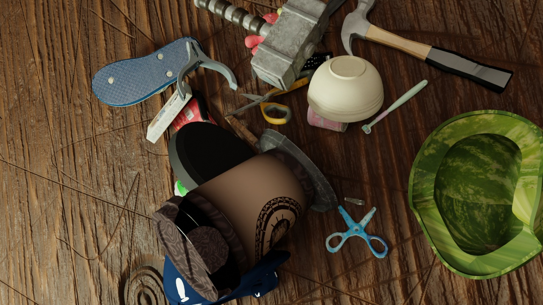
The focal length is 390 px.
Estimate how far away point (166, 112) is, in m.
0.919
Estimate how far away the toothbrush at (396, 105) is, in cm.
78.1
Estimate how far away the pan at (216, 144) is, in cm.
83.2
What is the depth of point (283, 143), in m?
0.780
